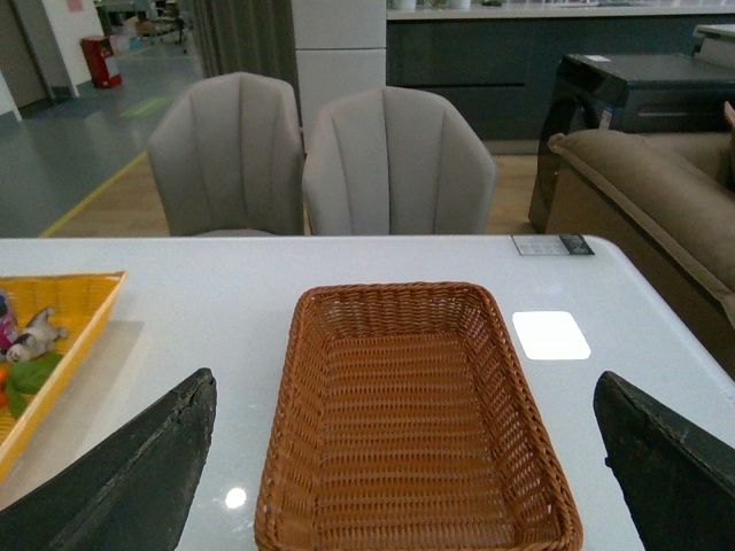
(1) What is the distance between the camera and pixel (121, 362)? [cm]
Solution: Estimated at 58.1 cm.
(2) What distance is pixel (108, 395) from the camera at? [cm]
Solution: Close to 53.5 cm.
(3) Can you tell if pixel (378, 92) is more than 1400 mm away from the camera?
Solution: no
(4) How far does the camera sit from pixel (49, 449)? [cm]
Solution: 47.2 cm.
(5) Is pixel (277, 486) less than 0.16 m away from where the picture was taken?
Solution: no
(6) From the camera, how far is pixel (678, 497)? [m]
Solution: Roughly 0.076 m from the viewpoint.
